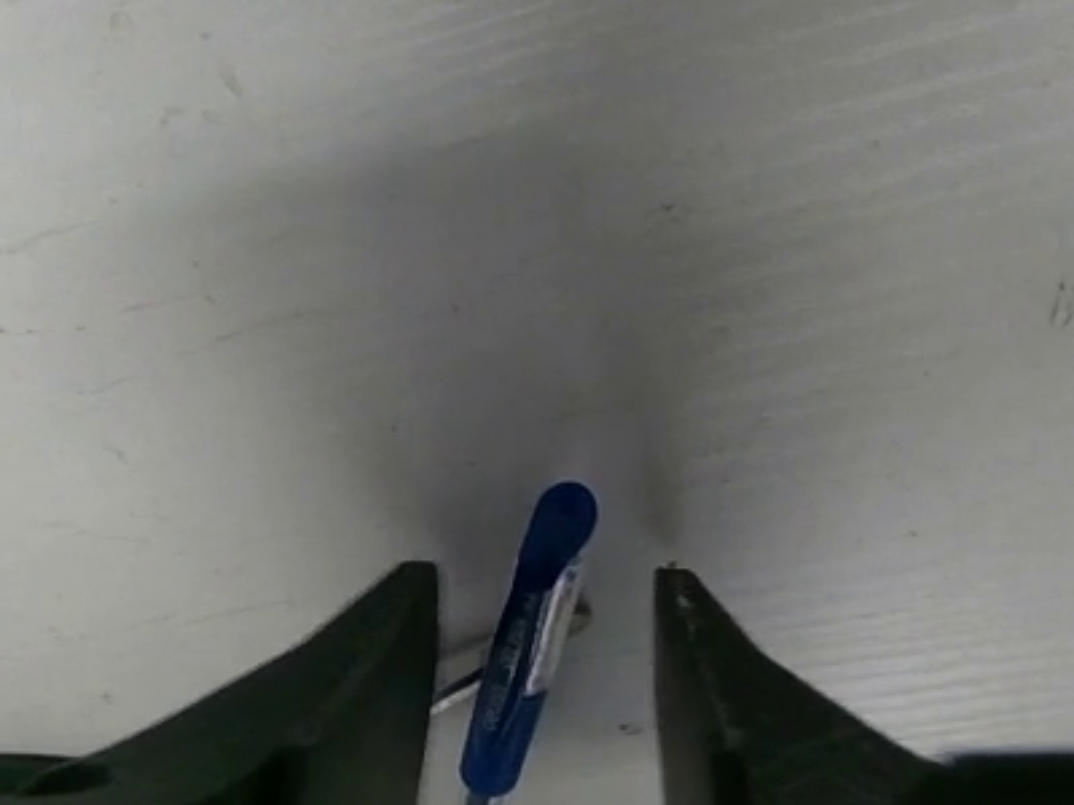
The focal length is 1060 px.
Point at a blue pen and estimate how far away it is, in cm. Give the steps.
Location: (524, 672)
Endpoints: (469, 720), (533, 740)
Span in pixels = sqrt((533 - 469)^2 + (740 - 720)^2) = 67 px
True span ≈ 1.0 cm
Distance = focal length * true span / span in pixels = 1060 * 1.0 / 67 = 15.8 cm
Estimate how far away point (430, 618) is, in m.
0.14
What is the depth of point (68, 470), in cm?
14.5
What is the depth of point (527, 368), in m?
0.13
